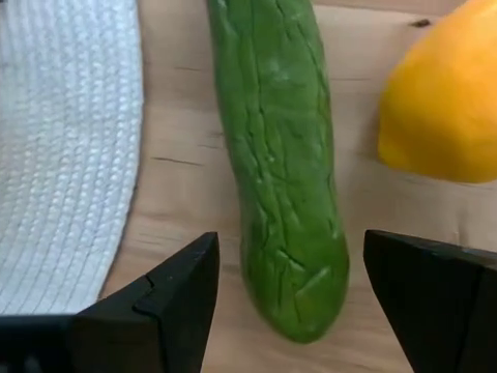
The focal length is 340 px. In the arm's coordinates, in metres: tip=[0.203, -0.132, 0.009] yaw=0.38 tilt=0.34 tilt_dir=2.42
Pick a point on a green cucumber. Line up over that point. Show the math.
Green cucumber: at (281, 155)
Going straight down, the gripper lands at: (294, 244)
Gap right in the picture ≈ -0.004 m
Gap up in the picture ≈ 0.028 m
Picture right, in the arm's axes = (cos(yaw), sin(yaw)) = (cos(0.38), sin(0.38)) = (0.929, 0.371)
Picture up, in the arm's axes = (-sin(yaw), cos(yaw)) = (-0.371, 0.929)
Move = gap right × picture right + gap up × picture up = -0.004 × (0.929, 0.371) + 0.028 × (-0.371, 0.929) = (-0.014, 0.025) m
Target = tip + move = (0.203, -0.132) + (-0.014, 0.025) = (0.189, -0.107) m
Distance to move = √((-0.014)² + 0.025²) = 0.029 m
Lined up to begin with (within 0.02 m)? 0.029 ≥ 0.02, so no
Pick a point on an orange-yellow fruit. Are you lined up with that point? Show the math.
Orange-yellow fruit: at (489, 88)
Going straight down, the gripper lands at: (294, 244)
Gap right in the picture ≈ 0.048 m
Gap up in the picture ≈ 0.045 m
Picture right, in the arm's axes = (cos(yaw), sin(yaw)) = (cos(0.38), sin(0.38)) = (0.929, 0.371)
Picture up, in the arm's axes = (-sin(yaw), cos(yaw)) = (-0.371, 0.929)
Move = gap right × picture right + gap up × picture up = 0.048 × (0.929, 0.371) + 0.045 × (-0.371, 0.929) = (0.028, 0.060) m
Target = tip + move = (0.203, -0.132) + (0.028, 0.060) = (0.231, -0.072) m
Distance to move = √(0.028² + 0.060²) = 0.066 m
Lined up (within 0.02 m)? 0.066 ≥ 0.02, so no
